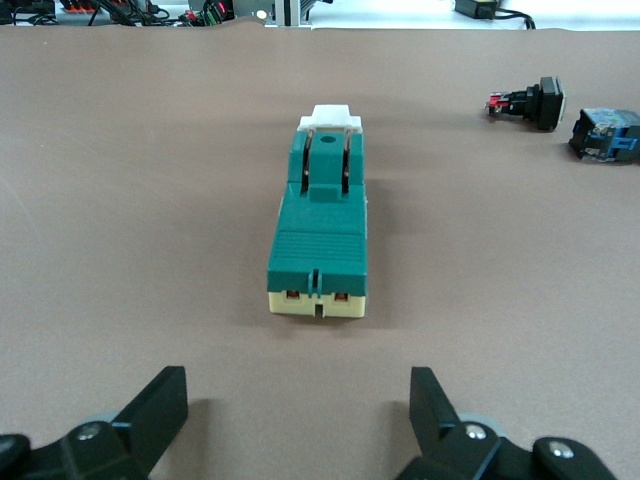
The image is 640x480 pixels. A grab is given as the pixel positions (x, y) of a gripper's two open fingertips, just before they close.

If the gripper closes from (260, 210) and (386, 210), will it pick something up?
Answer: Yes

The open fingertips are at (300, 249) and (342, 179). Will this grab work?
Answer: No

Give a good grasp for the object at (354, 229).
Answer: [[269, 201], [383, 206]]

